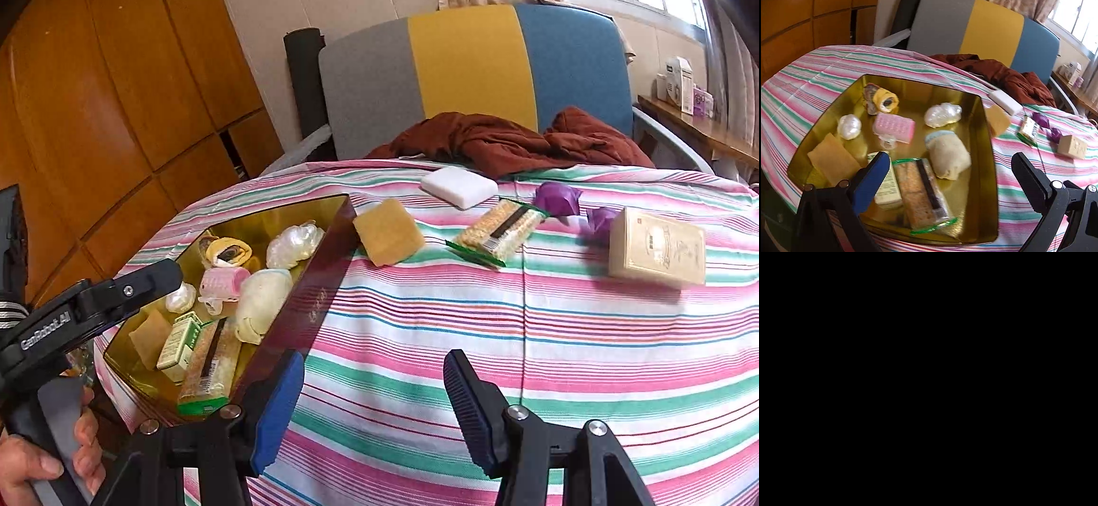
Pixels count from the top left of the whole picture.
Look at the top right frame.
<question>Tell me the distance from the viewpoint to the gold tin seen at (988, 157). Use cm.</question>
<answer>I'd say 20.4 cm.</answer>
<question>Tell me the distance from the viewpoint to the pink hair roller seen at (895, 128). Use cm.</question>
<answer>I'd say 22.3 cm.</answer>
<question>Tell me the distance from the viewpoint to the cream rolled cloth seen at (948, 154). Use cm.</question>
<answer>I'd say 19.4 cm.</answer>
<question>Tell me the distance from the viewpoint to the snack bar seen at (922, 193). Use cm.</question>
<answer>I'd say 15.6 cm.</answer>
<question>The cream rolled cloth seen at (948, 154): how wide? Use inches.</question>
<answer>2.2 in or so.</answer>
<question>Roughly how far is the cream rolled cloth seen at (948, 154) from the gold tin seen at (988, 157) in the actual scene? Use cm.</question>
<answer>The distance is about 6.1 cm.</answer>
